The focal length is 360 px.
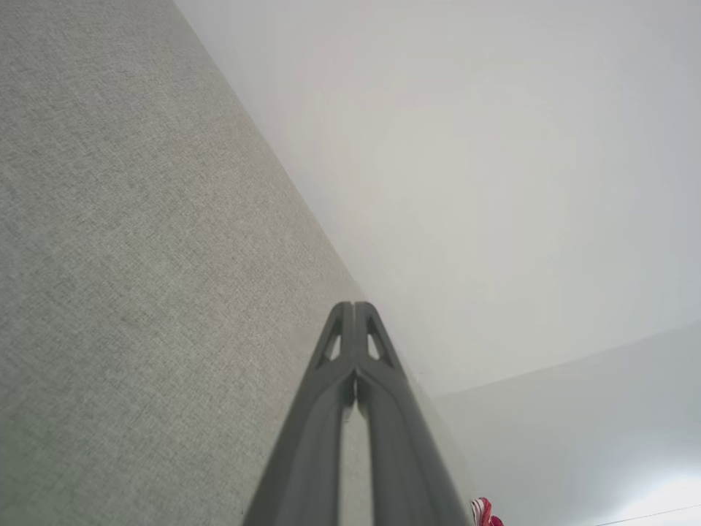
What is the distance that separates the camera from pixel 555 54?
0.448 metres

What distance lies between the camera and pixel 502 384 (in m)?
0.816

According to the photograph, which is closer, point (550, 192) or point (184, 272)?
point (184, 272)

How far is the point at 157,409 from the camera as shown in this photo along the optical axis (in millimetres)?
177

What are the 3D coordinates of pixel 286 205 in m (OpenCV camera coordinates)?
(-0.067, -0.060, 0.377)

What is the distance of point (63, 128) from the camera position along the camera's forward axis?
0.186m

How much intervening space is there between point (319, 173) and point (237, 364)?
1.416ft

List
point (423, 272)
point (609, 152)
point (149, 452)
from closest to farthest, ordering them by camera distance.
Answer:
point (149, 452) → point (609, 152) → point (423, 272)

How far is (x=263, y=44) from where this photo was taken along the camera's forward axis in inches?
20.03

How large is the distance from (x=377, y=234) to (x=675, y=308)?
0.556 metres

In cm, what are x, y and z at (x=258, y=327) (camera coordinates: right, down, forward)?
(-6.5, 4.6, 25.8)

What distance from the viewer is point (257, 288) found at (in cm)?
27.3

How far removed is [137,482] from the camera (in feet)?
0.523

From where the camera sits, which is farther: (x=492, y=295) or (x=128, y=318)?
(x=492, y=295)

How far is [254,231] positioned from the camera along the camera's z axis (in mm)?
301

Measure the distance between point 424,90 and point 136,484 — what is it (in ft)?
1.774

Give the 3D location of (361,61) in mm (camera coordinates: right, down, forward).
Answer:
(16, -292, 509)

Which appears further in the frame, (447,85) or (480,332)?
(480,332)

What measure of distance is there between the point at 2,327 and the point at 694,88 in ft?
2.211

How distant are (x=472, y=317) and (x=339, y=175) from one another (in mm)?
391

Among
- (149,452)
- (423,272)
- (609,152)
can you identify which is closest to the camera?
(149,452)

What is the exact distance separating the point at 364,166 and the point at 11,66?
465 millimetres

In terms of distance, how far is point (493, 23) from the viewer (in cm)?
45.2
